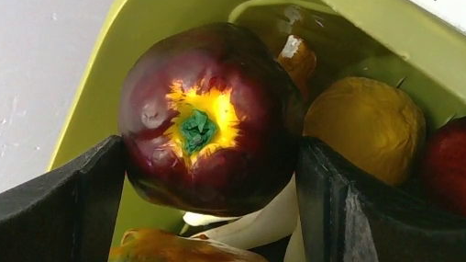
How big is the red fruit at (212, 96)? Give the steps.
Physical size: about 6.2 cm
Endpoints: (197, 212), (223, 23)
Size in pixels = sqrt((223 - 197)^2 + (212 - 23)^2) = 191 px
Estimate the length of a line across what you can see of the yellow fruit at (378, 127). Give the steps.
Physical size: about 4.8 cm
Endpoints: (320, 95), (416, 149)
Size in pixels = sqrt((416 - 320)^2 + (149 - 95)^2) = 110 px
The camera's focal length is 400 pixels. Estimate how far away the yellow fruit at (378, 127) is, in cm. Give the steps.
Depth = focal length * physical size / size in pixels = 400 * 4.8 / 110 = 17.5 cm
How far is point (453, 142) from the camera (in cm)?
15.7
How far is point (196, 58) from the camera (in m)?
0.12
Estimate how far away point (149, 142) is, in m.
0.12
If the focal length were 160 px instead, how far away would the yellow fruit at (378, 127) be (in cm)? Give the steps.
Depth = focal length * physical size / size in pixels = 160 * 4.8 / 110 = 7.0 cm
